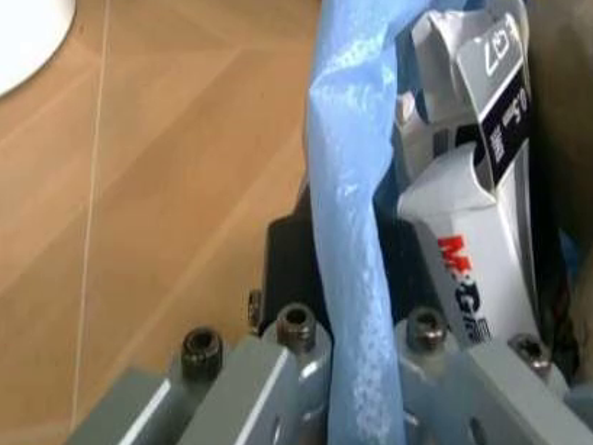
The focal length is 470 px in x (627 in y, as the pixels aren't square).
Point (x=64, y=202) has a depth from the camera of 56.0 centimeters.
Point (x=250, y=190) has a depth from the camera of 59.3 centimeters.
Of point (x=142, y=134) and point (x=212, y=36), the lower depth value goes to point (x=142, y=134).
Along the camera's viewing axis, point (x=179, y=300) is 51.6 centimeters out.
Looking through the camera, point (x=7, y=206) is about 55.0 centimeters away.
